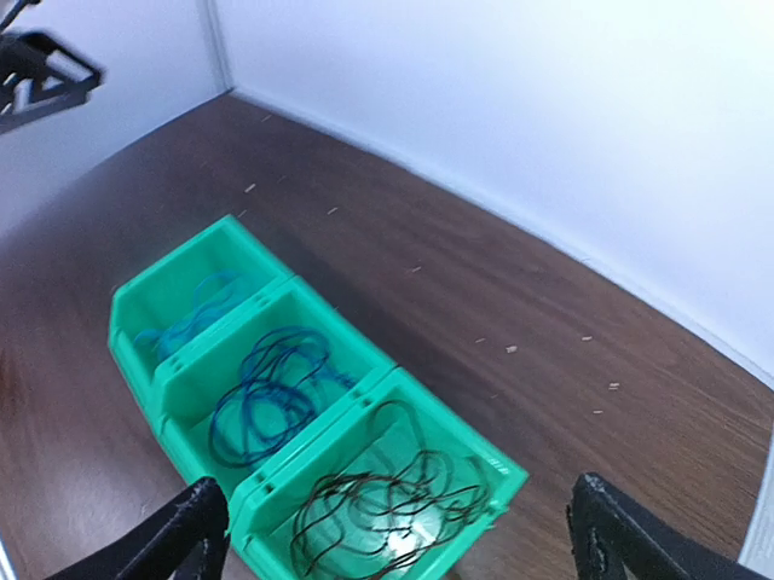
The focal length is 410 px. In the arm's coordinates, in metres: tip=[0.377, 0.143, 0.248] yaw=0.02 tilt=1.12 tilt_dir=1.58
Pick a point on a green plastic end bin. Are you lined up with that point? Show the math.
Green plastic end bin: at (347, 447)
Where the gripper would land, going straight down: (398, 556)
Gap right in the picture: about -0.036 m
Gap up in the picture: about 0.078 m
Picture right, in the arm's axes = (cos(yaw), sin(yaw)) = (cos(0.02), sin(0.02)) = (1.000, 0.020)
Picture up, in the arm's axes = (-sin(yaw), cos(yaw)) = (-0.020, 1.000)
Move = gap right * picture right + gap up * picture up = -0.036 * (1.000, 0.020) + 0.078 * (-0.020, 1.000) = (-0.038, 0.077) m
Goal = tip + move = (0.377, 0.143) + (-0.038, 0.077) = (0.339, 0.220) m
Length of the move = sqrt((-0.038)^2 + 0.077^2) = 0.086 m
Lined up (within 0.02 m)? 0.086 >= 0.02, so no
